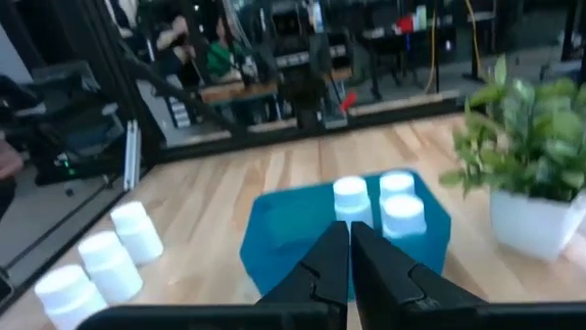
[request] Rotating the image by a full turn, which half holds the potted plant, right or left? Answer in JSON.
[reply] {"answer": "right"}
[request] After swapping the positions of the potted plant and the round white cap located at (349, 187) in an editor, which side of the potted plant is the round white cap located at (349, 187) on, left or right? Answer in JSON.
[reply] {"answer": "right"}
